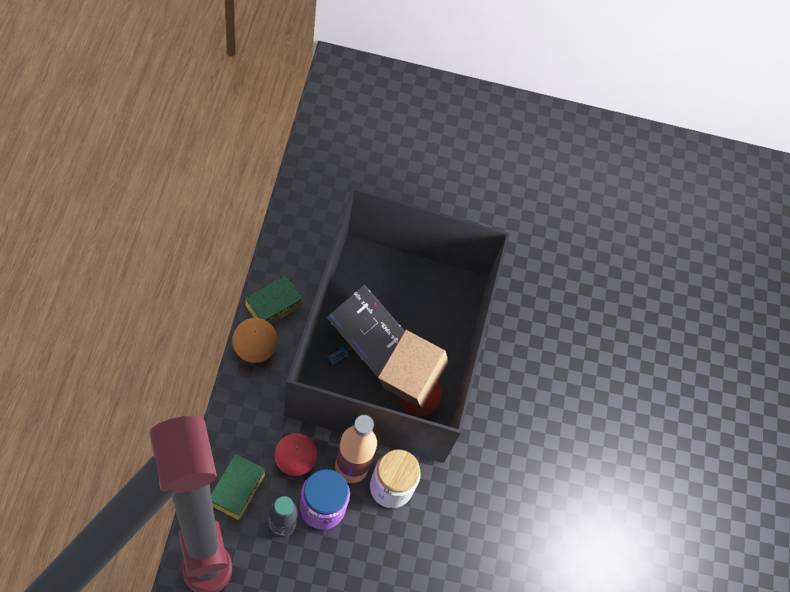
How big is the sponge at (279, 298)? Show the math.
Actual size ~ 9.4 cm
Edge pixels: (252, 314), (296, 289)
Apparent size = sqrt((296 - 252)**2 + (314 - 289)**2) = 51 px
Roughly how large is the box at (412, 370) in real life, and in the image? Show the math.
Actual size ~ 10.5 cm
Edge pixels: (398, 396), (428, 342)
Apparent size = sqrt((428 - 398)**2 + (396 - 342)**2) = 62 px
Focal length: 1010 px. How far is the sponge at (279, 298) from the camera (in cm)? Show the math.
Distance = focal length * actual size / apparent size = 1010 * 9.4 / 51 = 186.2 cm
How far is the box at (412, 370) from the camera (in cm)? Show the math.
Distance = focal length * actual size / apparent size = 1010 * 10.5 / 62 = 171.0 cm
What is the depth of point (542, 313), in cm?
198.4
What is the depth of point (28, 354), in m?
2.779
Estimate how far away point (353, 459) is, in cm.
166.8
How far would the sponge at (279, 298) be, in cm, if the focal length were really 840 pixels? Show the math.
Distance = focal length * actual size / apparent size = 840 * 9.4 / 51 = 154.8 cm
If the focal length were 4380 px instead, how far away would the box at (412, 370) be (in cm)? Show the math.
Distance = focal length * actual size / apparent size = 4380 * 10.5 / 62 = 741.8 cm
